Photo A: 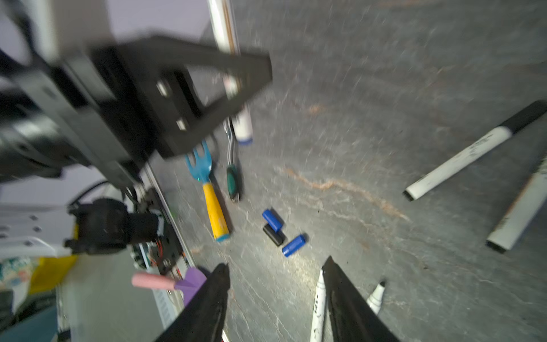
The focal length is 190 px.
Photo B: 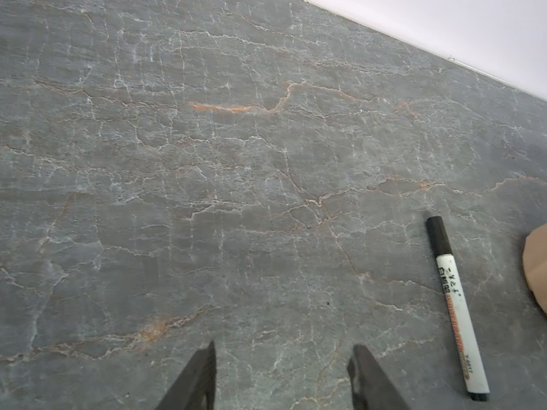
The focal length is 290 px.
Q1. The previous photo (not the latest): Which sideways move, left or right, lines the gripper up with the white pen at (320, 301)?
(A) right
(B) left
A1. A

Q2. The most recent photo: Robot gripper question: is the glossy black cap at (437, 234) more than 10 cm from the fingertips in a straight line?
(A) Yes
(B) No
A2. A

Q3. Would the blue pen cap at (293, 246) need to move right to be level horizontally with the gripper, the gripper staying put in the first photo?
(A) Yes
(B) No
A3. B

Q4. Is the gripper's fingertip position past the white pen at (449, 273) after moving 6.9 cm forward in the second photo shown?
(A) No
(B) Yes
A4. A

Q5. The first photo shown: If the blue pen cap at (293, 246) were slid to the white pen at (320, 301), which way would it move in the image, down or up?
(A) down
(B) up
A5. A

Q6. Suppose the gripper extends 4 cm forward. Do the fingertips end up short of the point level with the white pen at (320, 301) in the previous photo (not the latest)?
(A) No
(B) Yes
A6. B

